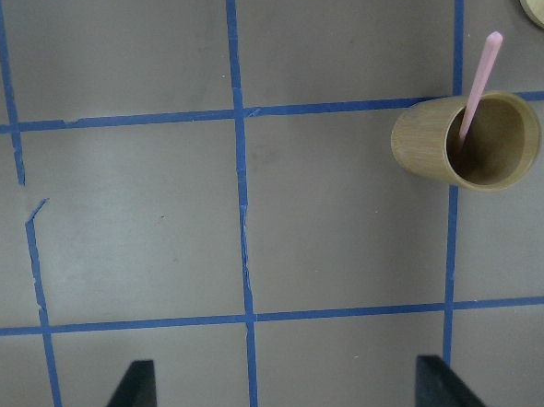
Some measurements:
Prompt: How should I move — left/right, up/down — so the gripper aims at the pink chopstick?
Response: 133 mm to the right, then 152 mm up.

Prompt: Tell me how to nudge the arm so it's aiming right at the tan wooden cylinder located at (x=498, y=155).
Response: 220 mm to the right, then 90 mm up.

Prompt: How far is the pink chopstick from where the picture was taken?
Response: Around 254 mm.

Prompt: how far do I still have to push forward to be even with the tan wooden cylinder located at (x=498, y=155)
Response: Around 249 mm.

